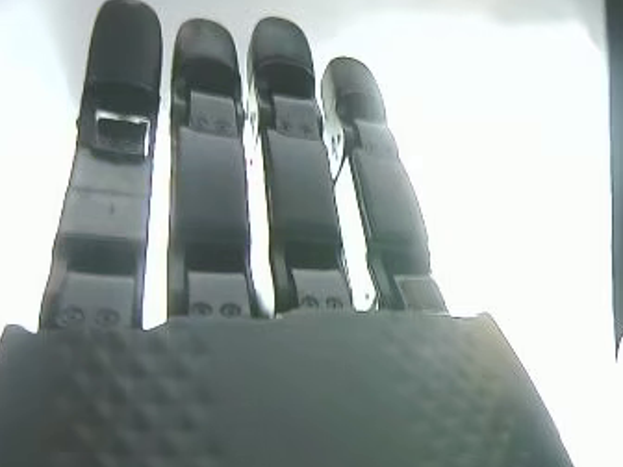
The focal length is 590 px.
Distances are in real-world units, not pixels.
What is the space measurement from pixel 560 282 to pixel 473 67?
20.0 centimetres

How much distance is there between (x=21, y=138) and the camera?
35.3 cm

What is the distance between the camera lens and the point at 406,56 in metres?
0.424

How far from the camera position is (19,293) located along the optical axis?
358mm

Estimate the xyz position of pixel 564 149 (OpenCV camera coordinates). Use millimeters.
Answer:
(213, -73, 472)

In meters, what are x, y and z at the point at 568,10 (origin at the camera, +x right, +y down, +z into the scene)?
(0.213, -0.189, 0.466)

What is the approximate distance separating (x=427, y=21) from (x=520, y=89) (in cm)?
9.4

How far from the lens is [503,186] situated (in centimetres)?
45.7

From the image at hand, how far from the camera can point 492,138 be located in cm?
45.0

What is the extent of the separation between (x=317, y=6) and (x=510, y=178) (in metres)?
0.196

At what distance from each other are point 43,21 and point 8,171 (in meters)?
0.084

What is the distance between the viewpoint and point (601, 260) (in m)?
0.500

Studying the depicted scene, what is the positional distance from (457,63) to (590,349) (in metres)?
0.294

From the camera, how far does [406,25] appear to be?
0.424m

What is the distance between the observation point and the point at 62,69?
35.8 cm

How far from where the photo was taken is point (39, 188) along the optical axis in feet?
1.173

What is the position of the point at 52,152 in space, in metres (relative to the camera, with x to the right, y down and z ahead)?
(-0.141, -0.044, 0.359)
